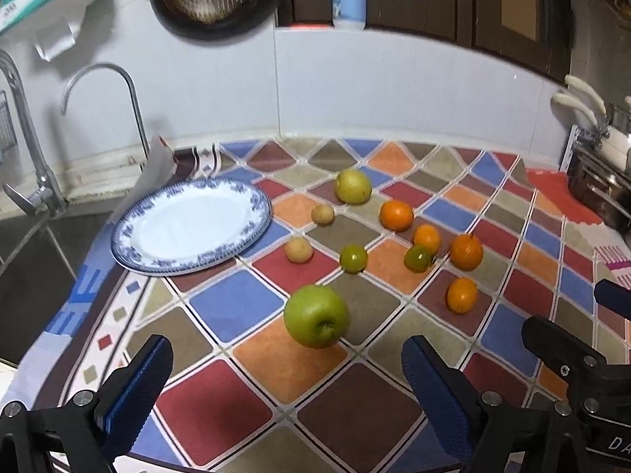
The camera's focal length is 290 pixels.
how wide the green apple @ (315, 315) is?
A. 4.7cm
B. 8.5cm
A.
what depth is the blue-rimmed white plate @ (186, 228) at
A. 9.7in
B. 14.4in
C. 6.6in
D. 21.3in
B.
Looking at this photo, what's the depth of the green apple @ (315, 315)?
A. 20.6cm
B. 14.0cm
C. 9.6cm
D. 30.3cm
A.
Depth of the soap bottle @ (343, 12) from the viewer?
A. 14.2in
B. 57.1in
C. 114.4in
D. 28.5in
A.
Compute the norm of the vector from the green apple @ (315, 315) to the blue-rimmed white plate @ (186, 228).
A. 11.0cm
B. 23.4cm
B.
